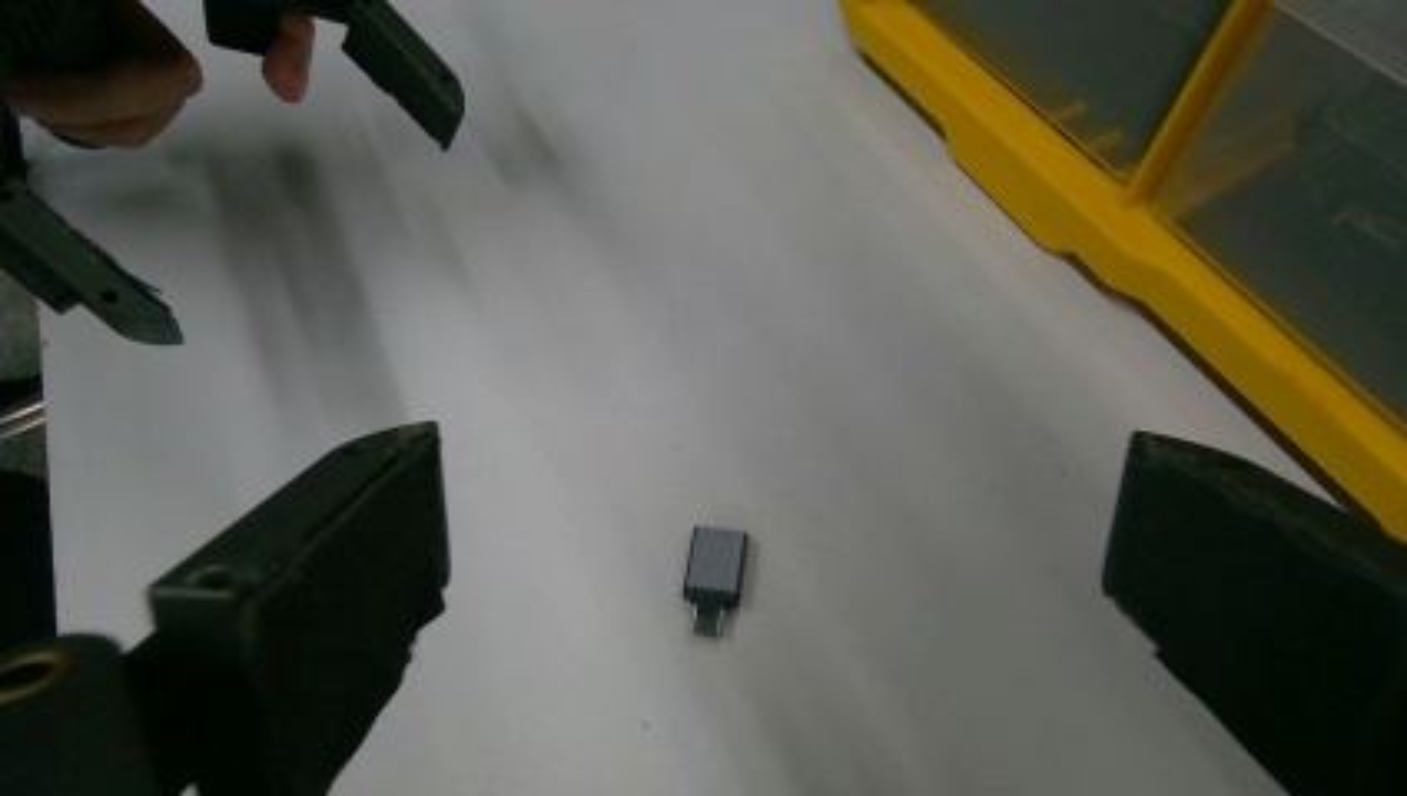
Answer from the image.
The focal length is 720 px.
Estimate how far from the lens the small dark adapter is. Reply in plain English.
The camera is 18 centimetres from the small dark adapter.

